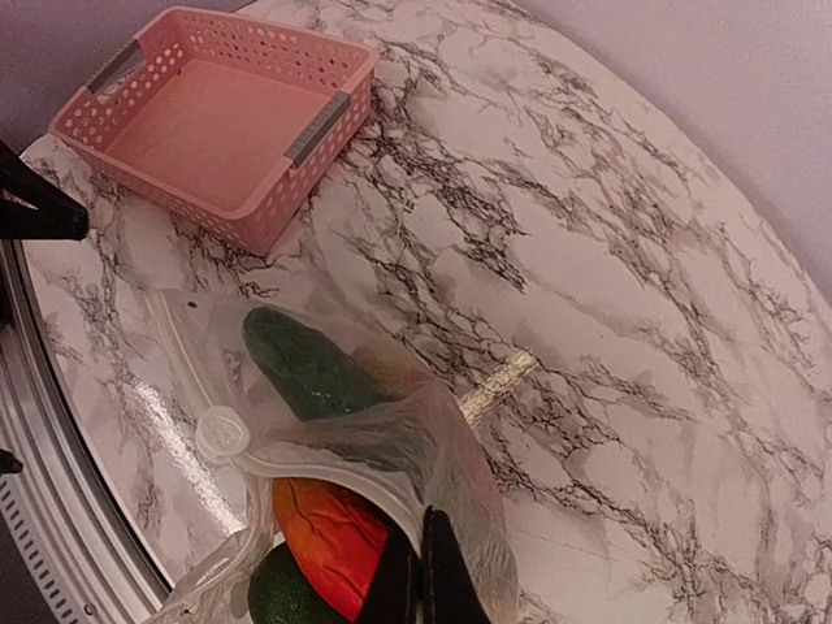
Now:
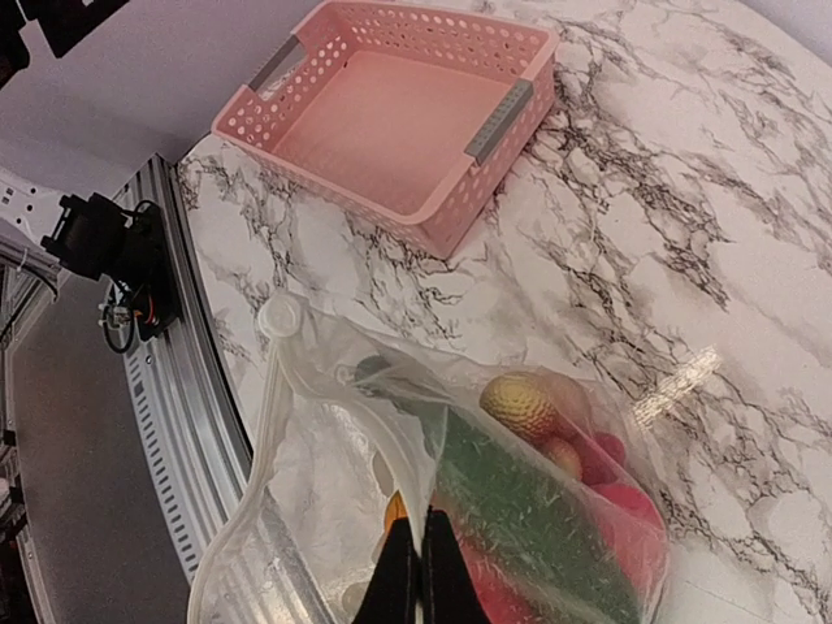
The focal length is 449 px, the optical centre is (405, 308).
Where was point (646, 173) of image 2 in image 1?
[450, 177]
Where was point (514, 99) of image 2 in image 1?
[332, 109]
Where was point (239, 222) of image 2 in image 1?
hidden
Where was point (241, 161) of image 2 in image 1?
[71, 164]
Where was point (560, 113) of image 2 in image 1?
[374, 124]
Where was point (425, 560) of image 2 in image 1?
on the gripper
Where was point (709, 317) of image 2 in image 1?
[507, 299]
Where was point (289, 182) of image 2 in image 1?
[118, 185]
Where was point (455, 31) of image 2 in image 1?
[286, 46]
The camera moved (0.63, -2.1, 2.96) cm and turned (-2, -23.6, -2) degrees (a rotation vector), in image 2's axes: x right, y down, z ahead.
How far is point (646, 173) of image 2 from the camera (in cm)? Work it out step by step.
Same point in image 1: (450, 177)
Lens distortion: too large to triangulate
Depth ~ 32.3 cm
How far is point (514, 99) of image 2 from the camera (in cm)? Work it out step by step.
Same point in image 1: (332, 109)
Lens distortion: too large to triangulate
Depth ~ 28.9 cm
